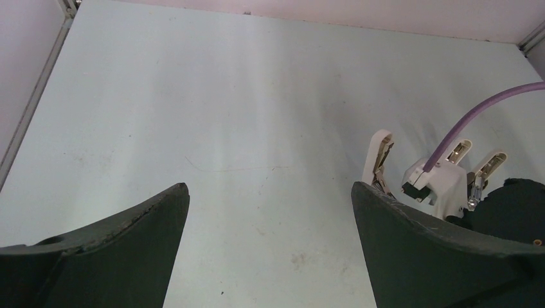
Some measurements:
Find the real distance, not the image one, between the point at 253,288 and the point at 256,31. Use metres. 0.510
Find the real distance, not the image one, between the point at 298,229 and the point at 277,73. Use metres. 0.312
Find the real distance, not the image one, between the point at 288,59 and the point at 283,231. Use metres. 0.361
checking depth order, the point at 277,73 or the point at 349,46 nearer the camera? point at 277,73
camera to the point at 283,231 distance pls
Use metres. 0.397
